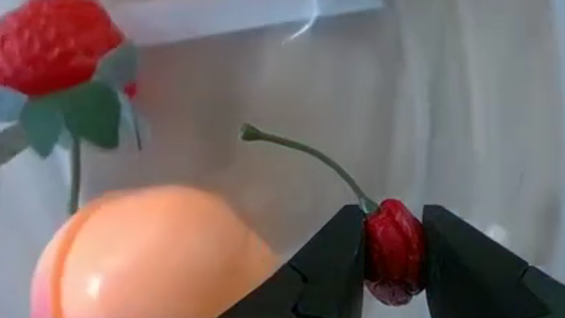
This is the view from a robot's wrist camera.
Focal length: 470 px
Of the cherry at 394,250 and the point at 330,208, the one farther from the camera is the point at 330,208.
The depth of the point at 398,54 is 14 cm.
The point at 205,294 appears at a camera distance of 12 cm.
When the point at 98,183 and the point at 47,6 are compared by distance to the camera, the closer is the point at 47,6.
